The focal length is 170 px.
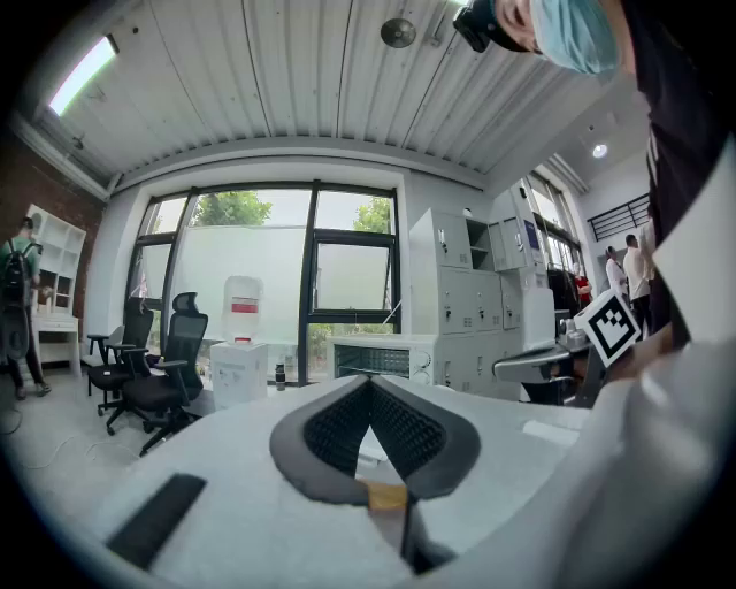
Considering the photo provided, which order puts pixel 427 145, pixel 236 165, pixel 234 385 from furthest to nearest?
1. pixel 427 145
2. pixel 236 165
3. pixel 234 385

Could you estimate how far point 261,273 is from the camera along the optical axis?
160.8 cm

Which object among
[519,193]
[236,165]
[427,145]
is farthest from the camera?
[519,193]

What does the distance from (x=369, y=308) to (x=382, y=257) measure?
0.596 meters

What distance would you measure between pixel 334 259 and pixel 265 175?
130.3cm

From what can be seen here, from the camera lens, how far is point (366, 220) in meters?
1.918

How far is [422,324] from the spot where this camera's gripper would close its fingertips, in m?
1.222

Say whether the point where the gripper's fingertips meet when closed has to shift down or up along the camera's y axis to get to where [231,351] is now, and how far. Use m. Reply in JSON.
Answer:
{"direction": "down", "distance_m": 0.335}

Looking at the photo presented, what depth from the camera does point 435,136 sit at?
1.495 m

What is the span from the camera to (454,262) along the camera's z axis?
114.1 cm

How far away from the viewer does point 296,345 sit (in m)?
1.588

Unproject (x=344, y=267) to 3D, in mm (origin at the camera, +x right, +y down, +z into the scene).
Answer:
(-256, -250, 1838)

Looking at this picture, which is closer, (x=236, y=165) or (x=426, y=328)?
(x=426, y=328)

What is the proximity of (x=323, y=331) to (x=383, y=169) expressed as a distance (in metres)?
1.861

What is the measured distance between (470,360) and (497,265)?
78.3 cm

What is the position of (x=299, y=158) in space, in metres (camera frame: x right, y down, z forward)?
(-0.726, -1.404, 1.505)

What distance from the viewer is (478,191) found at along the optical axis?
1.980 m

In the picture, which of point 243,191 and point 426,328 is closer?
point 426,328

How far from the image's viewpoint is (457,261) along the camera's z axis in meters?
1.146

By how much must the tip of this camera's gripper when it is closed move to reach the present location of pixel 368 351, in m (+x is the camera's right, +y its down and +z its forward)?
(-0.007, 0.268, 0.778)

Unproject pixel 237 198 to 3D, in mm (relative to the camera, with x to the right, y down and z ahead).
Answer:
(-1574, -1113, 1655)

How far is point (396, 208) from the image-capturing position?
1.913m

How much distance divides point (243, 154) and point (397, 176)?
5.702 ft

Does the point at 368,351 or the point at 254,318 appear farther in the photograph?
the point at 254,318

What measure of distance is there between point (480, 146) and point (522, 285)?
5.617 ft

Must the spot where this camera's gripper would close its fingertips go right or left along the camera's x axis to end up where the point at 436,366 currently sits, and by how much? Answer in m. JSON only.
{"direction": "right", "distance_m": 0.219}

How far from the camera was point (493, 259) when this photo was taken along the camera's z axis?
1238mm
